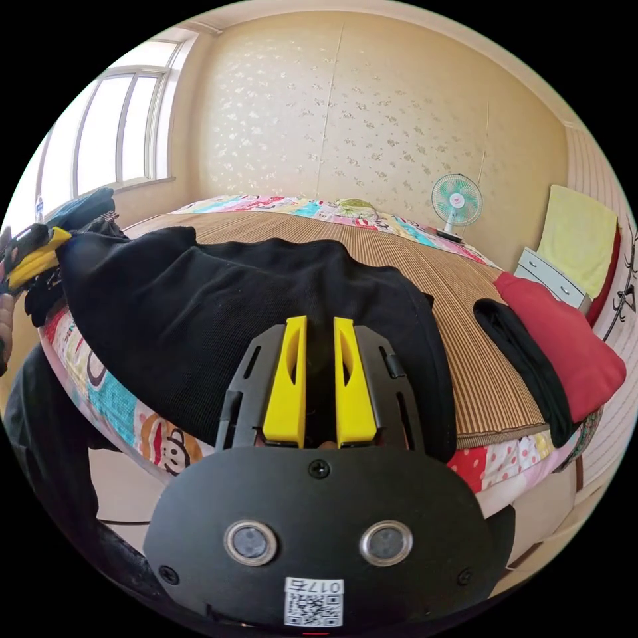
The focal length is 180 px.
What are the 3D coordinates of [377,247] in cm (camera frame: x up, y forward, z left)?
(27.0, 58.6, -20.5)

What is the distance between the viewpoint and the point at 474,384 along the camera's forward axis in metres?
0.19

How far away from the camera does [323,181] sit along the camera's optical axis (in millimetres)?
1374

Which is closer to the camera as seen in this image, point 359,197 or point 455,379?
point 455,379

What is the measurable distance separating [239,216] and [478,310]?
0.97 meters

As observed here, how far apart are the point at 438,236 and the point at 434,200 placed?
1.036 feet

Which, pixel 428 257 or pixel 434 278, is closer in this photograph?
pixel 434 278

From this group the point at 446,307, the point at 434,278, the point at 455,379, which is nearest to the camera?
the point at 455,379

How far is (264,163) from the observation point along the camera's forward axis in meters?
1.32

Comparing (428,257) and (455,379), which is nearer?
(455,379)

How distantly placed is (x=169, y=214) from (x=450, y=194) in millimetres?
2015

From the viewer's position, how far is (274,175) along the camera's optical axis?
138.9 cm

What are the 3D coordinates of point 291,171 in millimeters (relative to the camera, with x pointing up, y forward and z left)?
(1421, 1353, 243)

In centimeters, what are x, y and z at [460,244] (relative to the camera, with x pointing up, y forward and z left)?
(61.4, 107.6, -108.6)

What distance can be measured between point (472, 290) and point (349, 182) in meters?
1.47

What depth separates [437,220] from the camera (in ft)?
4.43

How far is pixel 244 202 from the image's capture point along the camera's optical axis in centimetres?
116.9

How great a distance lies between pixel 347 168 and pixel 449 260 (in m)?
1.27

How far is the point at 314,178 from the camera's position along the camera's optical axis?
1369 millimetres

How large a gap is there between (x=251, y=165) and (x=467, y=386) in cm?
216.5

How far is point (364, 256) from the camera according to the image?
0.50 meters

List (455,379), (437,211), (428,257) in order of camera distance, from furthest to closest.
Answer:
(437,211), (428,257), (455,379)

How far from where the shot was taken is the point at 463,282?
495 mm
